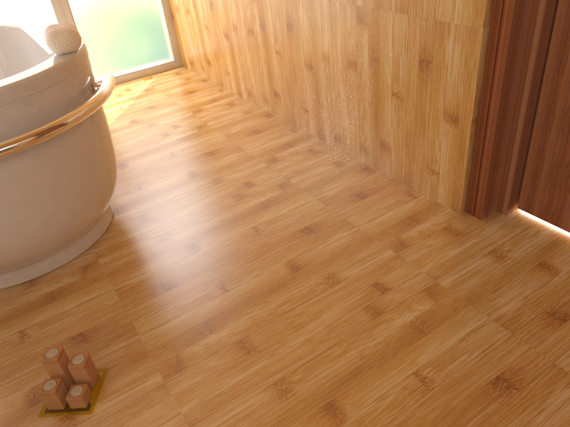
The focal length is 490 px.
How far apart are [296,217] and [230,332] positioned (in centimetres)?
60

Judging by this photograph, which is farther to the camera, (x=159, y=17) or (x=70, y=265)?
(x=159, y=17)

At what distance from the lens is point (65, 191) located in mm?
1560

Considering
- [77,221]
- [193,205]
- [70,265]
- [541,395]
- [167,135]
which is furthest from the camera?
[167,135]

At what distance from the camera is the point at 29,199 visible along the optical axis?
1474 millimetres

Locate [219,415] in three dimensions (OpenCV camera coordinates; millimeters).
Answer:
(-161, 498, 1214)

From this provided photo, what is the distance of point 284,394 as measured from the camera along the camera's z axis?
4.09 feet

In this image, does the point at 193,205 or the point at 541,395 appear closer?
the point at 541,395

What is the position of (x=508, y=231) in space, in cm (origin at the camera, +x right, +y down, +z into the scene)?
(77, 6, 169)

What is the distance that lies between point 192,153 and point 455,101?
51.5 inches

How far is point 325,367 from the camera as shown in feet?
4.27

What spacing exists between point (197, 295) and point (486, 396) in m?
0.88

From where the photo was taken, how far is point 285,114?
2.63m

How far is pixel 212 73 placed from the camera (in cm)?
325

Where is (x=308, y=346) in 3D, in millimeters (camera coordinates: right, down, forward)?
(66, 368, 1367)

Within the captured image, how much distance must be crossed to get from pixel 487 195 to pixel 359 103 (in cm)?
66

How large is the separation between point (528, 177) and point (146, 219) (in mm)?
1423

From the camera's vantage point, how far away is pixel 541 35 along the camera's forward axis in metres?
1.42

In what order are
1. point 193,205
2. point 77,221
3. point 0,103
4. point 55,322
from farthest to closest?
1. point 193,205
2. point 77,221
3. point 55,322
4. point 0,103

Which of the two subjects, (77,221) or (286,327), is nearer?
(286,327)

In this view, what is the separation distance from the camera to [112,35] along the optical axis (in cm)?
336

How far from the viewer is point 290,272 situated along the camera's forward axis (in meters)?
1.63

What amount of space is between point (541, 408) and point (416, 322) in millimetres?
367
